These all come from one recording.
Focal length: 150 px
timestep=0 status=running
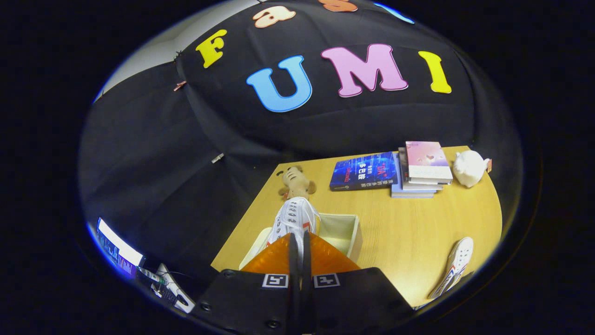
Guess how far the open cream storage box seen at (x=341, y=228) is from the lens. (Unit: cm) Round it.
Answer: 34 cm, roughly.
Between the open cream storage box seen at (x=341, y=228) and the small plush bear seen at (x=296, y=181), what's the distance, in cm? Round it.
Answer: About 37 cm, straight-line.
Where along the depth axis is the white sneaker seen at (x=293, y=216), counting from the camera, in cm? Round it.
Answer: Roughly 17 cm from the viewpoint.
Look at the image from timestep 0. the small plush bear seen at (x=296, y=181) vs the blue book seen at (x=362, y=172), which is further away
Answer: Looks like the small plush bear.
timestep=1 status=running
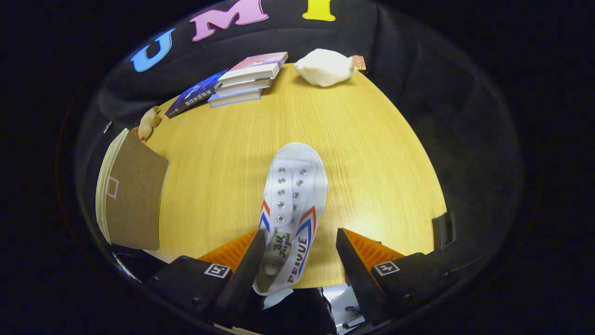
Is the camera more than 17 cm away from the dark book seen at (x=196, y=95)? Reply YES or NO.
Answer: YES.
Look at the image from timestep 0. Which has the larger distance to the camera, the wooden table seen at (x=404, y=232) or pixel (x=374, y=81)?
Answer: Farther: pixel (x=374, y=81)
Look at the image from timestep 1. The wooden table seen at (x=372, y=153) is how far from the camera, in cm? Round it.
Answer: Close to 26 cm.
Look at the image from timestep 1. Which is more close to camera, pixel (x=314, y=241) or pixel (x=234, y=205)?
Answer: Closer: pixel (x=314, y=241)
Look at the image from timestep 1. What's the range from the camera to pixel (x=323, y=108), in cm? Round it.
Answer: Somewhere near 33 cm.
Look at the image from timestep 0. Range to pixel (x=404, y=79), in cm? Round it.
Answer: Pixel (x=404, y=79) sits about 46 cm away.
